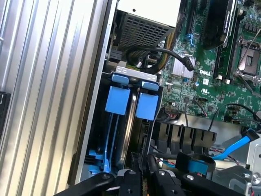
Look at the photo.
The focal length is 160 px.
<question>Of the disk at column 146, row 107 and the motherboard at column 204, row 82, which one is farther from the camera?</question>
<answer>motherboard</answer>
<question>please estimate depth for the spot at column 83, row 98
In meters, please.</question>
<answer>0.31</answer>
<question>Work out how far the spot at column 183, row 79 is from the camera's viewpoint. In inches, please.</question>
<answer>13</answer>
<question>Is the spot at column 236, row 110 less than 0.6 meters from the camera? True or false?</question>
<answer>True.</answer>
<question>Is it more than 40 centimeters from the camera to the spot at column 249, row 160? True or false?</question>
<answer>False.</answer>
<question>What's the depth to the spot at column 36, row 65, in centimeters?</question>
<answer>29</answer>
